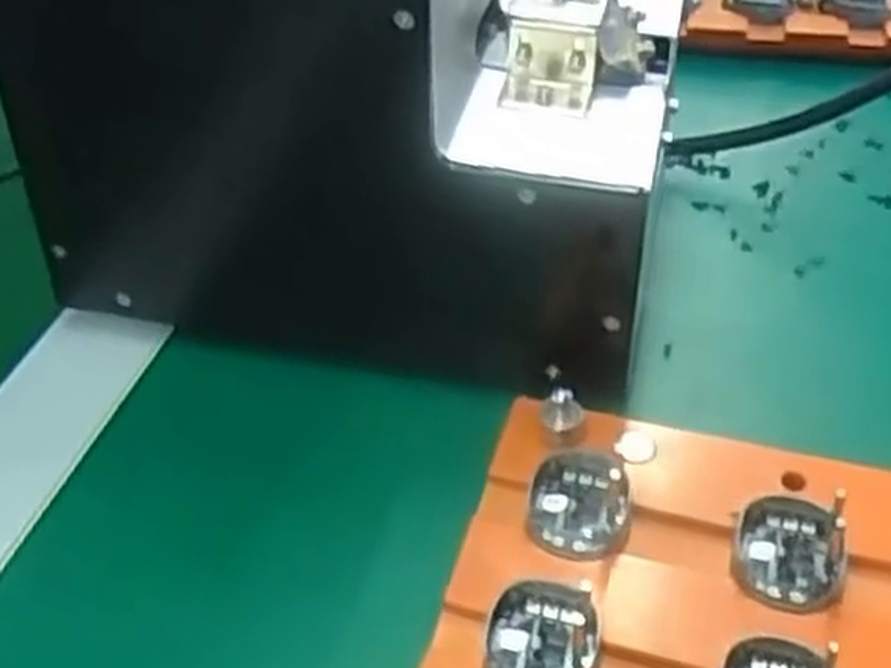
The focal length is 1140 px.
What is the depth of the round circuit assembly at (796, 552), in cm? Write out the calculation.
Endpoints: (791, 495), (791, 612)
True size ≈ 2.8 cm
Apparent size = 612 − 495 = 117 px
Depth = focal length × true size ÷ apparent size = 1140 × 2.8 ÷ 117 = 27.3 cm
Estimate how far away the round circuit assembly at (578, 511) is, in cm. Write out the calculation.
Endpoints: (578, 450), (578, 560)
True size ≈ 2.7 cm
Apparent size = 560 − 450 = 110 px
Depth = focal length × true size ÷ apparent size = 1140 × 2.7 ÷ 110 = 28.0 cm
